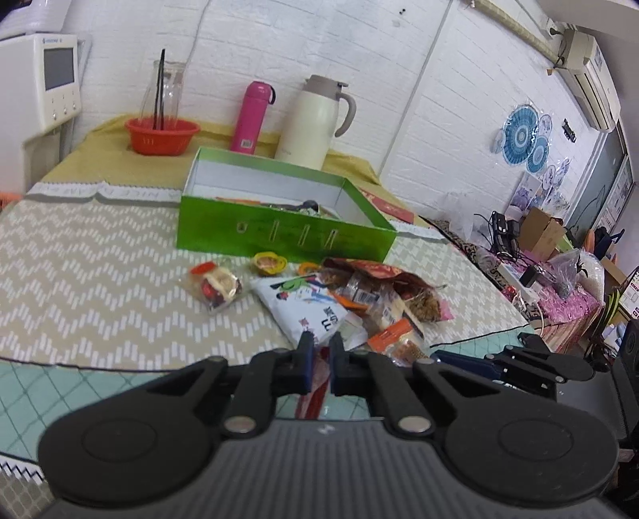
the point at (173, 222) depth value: 35.4 cm
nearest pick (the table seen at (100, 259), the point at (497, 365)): The point at (497, 365)
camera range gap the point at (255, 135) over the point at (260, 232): 34.6 cm
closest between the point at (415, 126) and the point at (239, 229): The point at (239, 229)
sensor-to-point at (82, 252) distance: 24.3 cm
